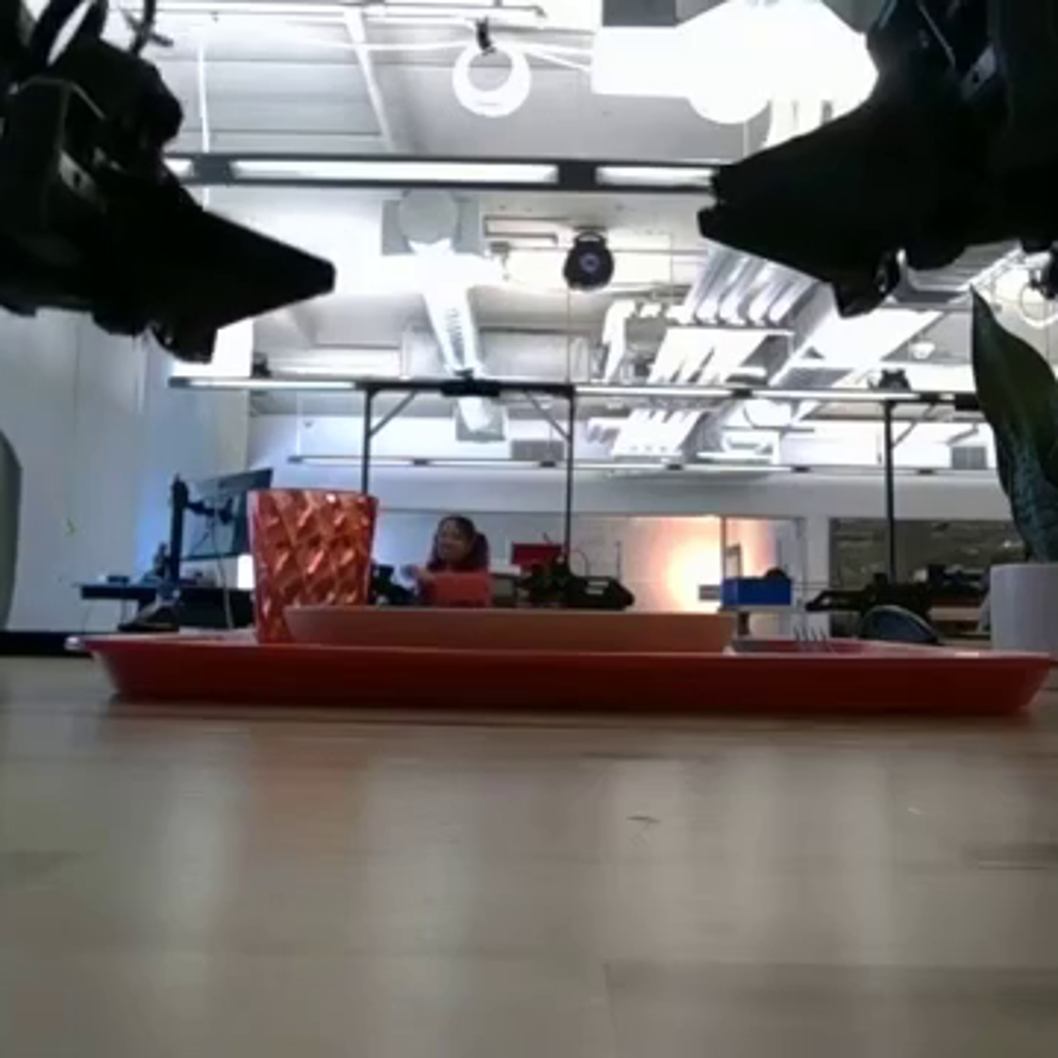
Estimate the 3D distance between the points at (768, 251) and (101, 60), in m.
0.283
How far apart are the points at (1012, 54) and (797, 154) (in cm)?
8.2
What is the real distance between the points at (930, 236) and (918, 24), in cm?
8.2
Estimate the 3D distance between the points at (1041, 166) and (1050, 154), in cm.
0.5
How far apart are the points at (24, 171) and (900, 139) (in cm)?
30.1
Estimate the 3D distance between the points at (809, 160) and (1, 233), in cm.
28.4
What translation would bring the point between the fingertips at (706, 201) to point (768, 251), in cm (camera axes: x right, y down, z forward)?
2.9, 1.5, 1.8
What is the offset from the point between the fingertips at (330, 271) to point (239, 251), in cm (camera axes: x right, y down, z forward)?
-3.4, -0.5, -1.4
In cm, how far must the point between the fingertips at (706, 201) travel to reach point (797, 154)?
4.0
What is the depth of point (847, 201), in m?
0.352
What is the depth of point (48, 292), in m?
0.395
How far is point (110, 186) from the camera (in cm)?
37.2
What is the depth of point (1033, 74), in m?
0.292
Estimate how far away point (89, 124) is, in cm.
34.9
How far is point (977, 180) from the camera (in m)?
0.322
